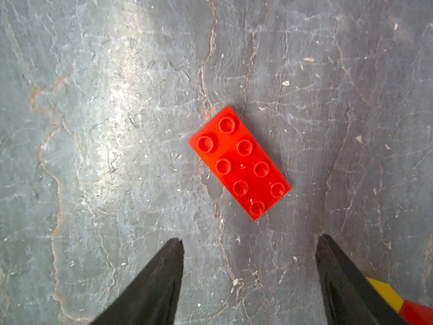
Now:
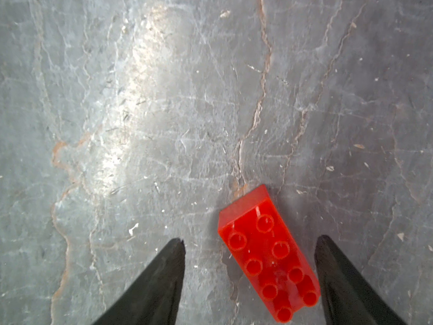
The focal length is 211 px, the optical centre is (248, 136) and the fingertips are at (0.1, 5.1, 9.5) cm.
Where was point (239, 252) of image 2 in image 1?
[208, 155]
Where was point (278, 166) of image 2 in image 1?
[238, 87]
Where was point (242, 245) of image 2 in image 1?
[210, 147]
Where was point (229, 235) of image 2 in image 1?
[197, 140]
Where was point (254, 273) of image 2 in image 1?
[224, 172]
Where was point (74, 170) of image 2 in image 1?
[53, 113]
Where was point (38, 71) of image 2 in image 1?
[6, 24]
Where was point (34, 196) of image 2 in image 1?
[21, 142]
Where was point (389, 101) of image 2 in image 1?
[329, 14]
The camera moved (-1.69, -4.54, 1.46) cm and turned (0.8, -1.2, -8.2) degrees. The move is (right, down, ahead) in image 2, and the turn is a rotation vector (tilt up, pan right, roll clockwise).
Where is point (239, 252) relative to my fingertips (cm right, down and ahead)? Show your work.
In image 1: (208, 155)
Lens distortion: small
Without the rotation = (208, 155) rotated by (-0.8, 1.2, 8.2) degrees = (210, 152)
Shift in y = 152 - 252 = -100 px
Pixels from centre = 152 - 136 = 16 px
Depth = (focal length * move down - pixels from centre * move ahead) / shift = (211 * (-4.54) - 16 * 1.46) / (-100) = (-957.94 - 23.36) / (-100) = -981.3 / (-100) = 9.8 cm
Right of the camera ~ -0.4 cm
Down from the camera ~ 5.1 cm
Offset = (right, down, depth) - fingertips = (-0.4, 5.1, 9.8) - (0.1, 5.1, 9.5) = (-0.5, 0.0, 0.3) cm
Between the fingers? yes
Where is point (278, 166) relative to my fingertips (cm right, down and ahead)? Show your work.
In image 1: (238, 87)
Lens distortion: small
Without the rotation = (238, 87) rotated by (-0.8, 1.2, 8.2) degrees = (249, 90)
Shift in y = 90 - 166 = -76 px
Pixels from centre = 90 - 136 = -46 px
Depth = (focal length * move down - pixels from centre * move ahead) / shift = (211 * (-4.54) - (-46) * 1.46) / (-76) = (-957.94 - (-67.16)) / (-76) = -890.78 / (-76) = 11.7 cm
Right of the camera = (x - centre x) * depth / focal length = (278 - 248) * 11.7 / 211 = 1.7 cm
Down from the camera = (y - centre y) * depth / focal length = (166 - 136) * 11.7 / 211 = 1.7 cm
Offset = (right, down, depth) - fingertips = (1.7, 1.7, 11.7) - (0.1, 5.1, 9.5) = (1.6, -3.4, 2.2) cm
Between the fingers? no
